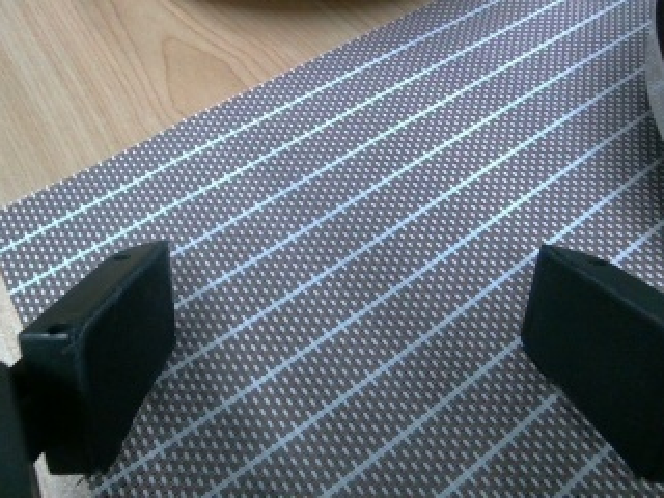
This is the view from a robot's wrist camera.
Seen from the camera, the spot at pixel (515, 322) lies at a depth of 105 millimetres.
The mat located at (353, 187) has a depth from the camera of 121 millimetres.
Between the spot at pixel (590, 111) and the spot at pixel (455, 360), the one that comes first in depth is the spot at pixel (455, 360).
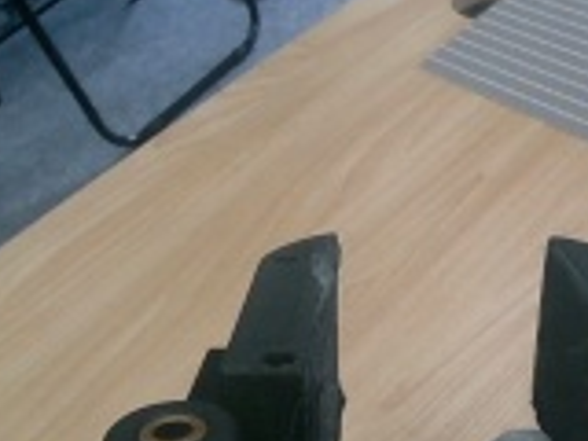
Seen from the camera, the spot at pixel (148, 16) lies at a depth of 1846 millimetres.
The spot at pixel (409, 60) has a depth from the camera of 522 millimetres.
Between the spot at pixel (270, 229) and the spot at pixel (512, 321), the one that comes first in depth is the spot at pixel (512, 321).
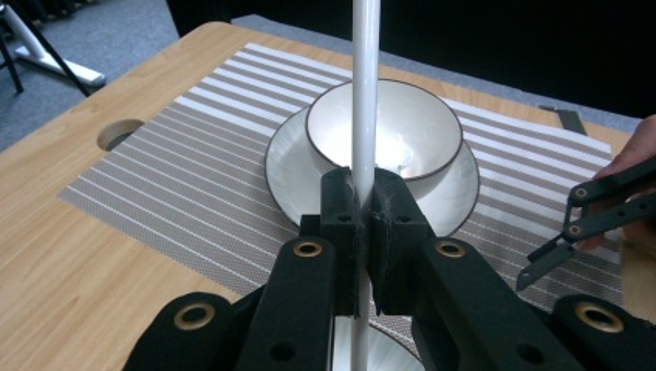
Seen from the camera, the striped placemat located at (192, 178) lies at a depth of 309 millimetres.
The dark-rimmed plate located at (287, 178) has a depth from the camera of 288 millimetres.
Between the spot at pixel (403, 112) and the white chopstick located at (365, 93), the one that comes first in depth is the white chopstick located at (365, 93).
